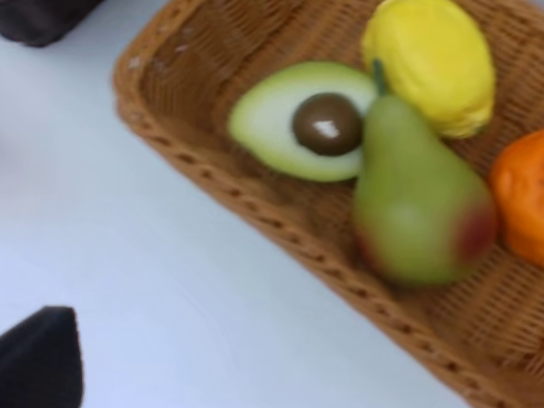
Any idea how wide the toy lemon is?
[A] 0.057 m
[B] 0.100 m
A
What does the toy lemon measure lengthwise?
[A] 0.133 m
[B] 0.082 m
[C] 0.215 m
B
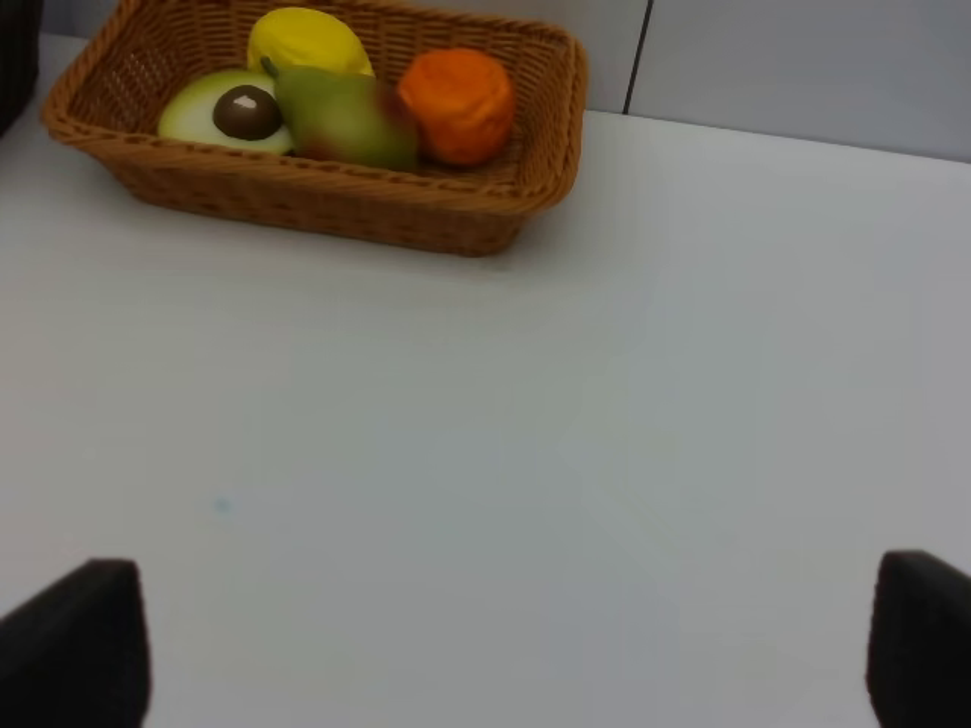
Any idea how wide the orange is?
[A] 0.129 m
[B] 0.063 m
B
